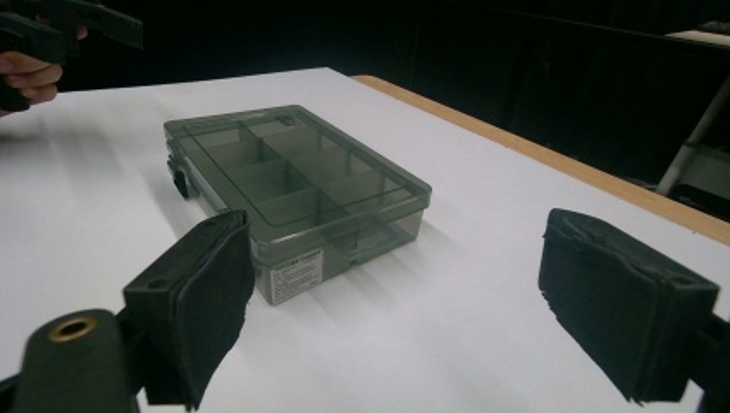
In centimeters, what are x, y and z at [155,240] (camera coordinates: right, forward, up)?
(-15.0, 26.8, -2.4)

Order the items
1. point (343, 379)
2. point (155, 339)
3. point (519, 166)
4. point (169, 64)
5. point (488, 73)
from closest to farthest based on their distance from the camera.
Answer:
1. point (155, 339)
2. point (343, 379)
3. point (519, 166)
4. point (169, 64)
5. point (488, 73)

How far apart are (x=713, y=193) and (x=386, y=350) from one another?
162.4 cm

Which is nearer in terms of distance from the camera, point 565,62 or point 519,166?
point 519,166

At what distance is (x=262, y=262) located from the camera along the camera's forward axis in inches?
8.04

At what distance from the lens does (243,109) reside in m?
0.494

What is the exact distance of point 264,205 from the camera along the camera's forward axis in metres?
0.241

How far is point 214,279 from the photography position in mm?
72

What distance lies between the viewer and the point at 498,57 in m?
1.435

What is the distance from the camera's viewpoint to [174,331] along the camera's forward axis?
0.060 metres

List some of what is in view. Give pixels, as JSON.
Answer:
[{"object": "smoky compartment box", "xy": [293, 184]}]

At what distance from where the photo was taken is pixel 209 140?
344mm

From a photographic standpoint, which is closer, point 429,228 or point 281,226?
point 281,226

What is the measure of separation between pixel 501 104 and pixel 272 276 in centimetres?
150.2

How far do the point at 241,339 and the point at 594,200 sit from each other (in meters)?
0.348

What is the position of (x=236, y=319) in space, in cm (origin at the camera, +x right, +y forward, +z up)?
(-2.8, 8.1, -2.5)

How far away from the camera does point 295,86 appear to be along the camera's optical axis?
0.593m

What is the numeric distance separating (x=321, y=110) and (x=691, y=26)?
1525 mm
